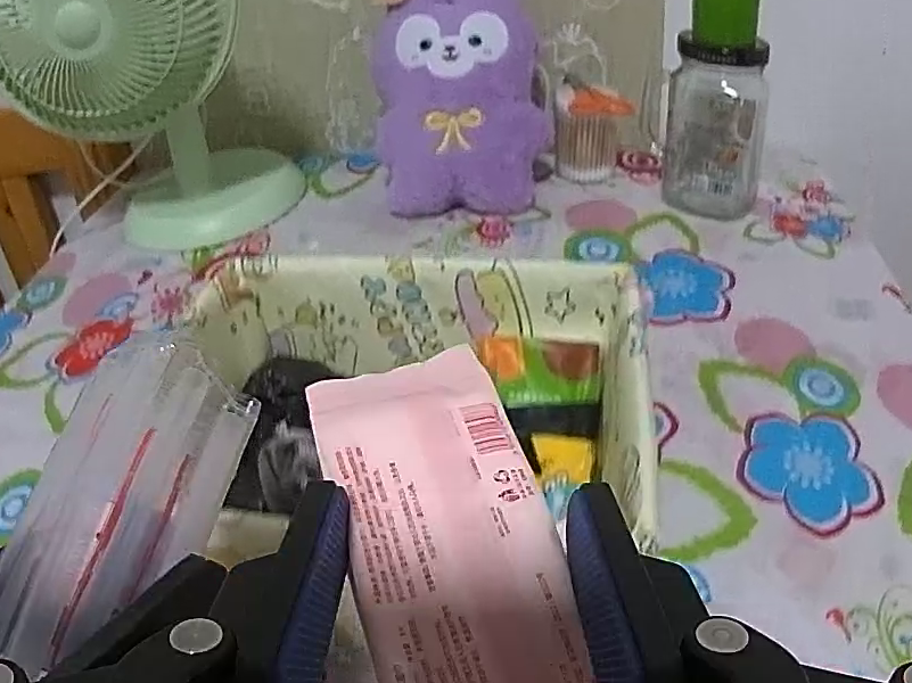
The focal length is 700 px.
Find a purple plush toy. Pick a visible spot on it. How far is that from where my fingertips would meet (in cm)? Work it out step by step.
Where the fingertips would meet: at (462, 518), depth ≈ 12.9 cm
Purple plush toy: at (458, 93), depth ≈ 52.2 cm
Forward = object depth - fingertip depth = 52.2 - 12.9 = 39.3 cm
Right of the fingertips ≈ 0.0 cm
Down from the fingertips ≈ -21.5 cm
Distance = sqrt(forward^2 + right^2 + down^2) = sqrt(39.3^2 + 0.0^2 + (-21.5)^2) = 44.8 cm
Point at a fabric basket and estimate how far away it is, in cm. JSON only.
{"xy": [640, 412], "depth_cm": 23.0}
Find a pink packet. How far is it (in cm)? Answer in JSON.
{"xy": [452, 549], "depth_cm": 11.8}
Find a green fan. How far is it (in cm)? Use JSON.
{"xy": [111, 25], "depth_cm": 40.0}
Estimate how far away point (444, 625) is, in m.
0.109
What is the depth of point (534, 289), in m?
0.308
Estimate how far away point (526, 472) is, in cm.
12.8
